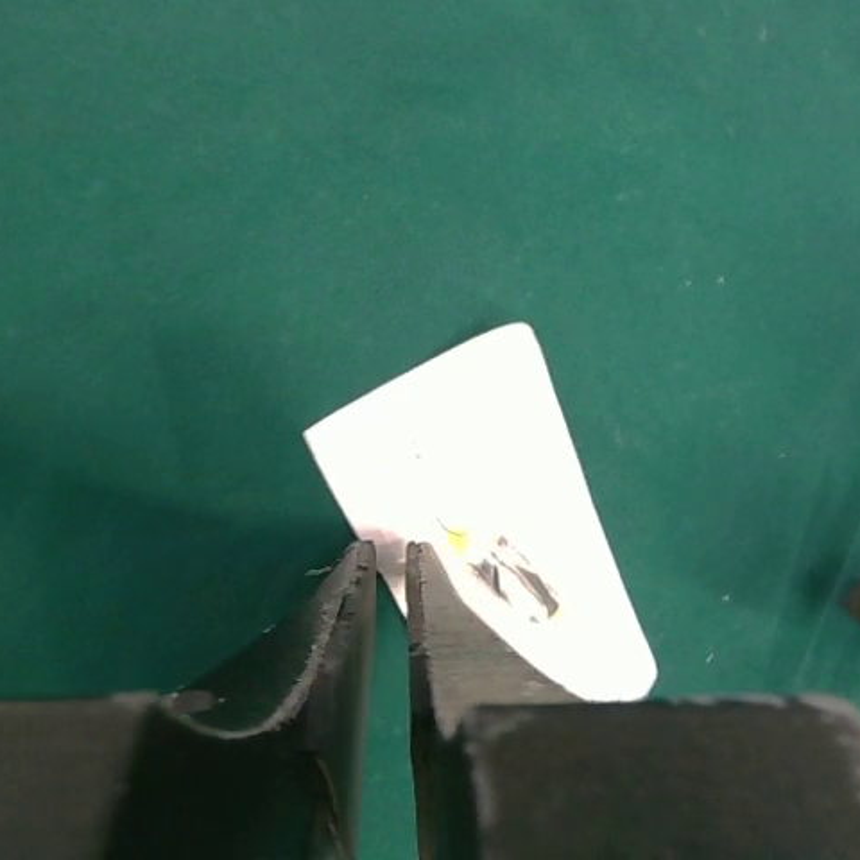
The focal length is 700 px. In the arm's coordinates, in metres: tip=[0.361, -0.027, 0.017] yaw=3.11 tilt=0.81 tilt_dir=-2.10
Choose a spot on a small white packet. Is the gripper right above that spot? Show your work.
Small white packet: at (452, 457)
Spot straight below the gripper: (388, 548)
Offset right in the image ≈ 0.015 m
Offset up in the image ≈ 0.018 m
Image right, in the arm's axes = (cos(yaw), sin(yaw)) = (cos(3.11), sin(3.11)) = (-1.000, 0.032)
Image up, in the arm's axes = (-sin(yaw), cos(yaw)) = (-0.032, -1.000)
Move = offset right × image right + offset up × image up = 0.015 × (-1.000, 0.032) + 0.018 × (-0.032, -1.000) = (-0.016, -0.018) m
Goal = tip + move = (0.361, -0.027) + (-0.016, -0.018) = (0.345, -0.045) m
Distance to move = √((-0.016)² + (-0.018)²) = 0.024 m
Lined up (within 0.02 m)? 0.024 ≥ 0.02, so no
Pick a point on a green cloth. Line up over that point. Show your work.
Green cloth: at (151, 232)
Spot straight below the gripper: (388, 548)
Offset right in the image ≈ -0.045 m
Offset up in the image ≈ 0.063 m
Image right, in the arm's axes = (cos(yaw), sin(yaw)) = (cos(3.11), sin(3.11)) = (-1.000, 0.032)
Image up, in the arm's axes = (-sin(yaw), cos(yaw)) = (-0.032, -1.000)
Move = offset right × image right + offset up × image up = -0.045 × (-1.000, 0.032) + 0.063 × (-0.032, -1.000) = (0.043, -0.064) m
Goal = tip + move = (0.361, -0.027) + (0.043, -0.064) = (0.404, -0.091) m
Distance to move = √(0.043² + (-0.064)²) = 0.077 m
Lined up before the move (within 0.02 m)? 0.077 ≥ 0.02, so no
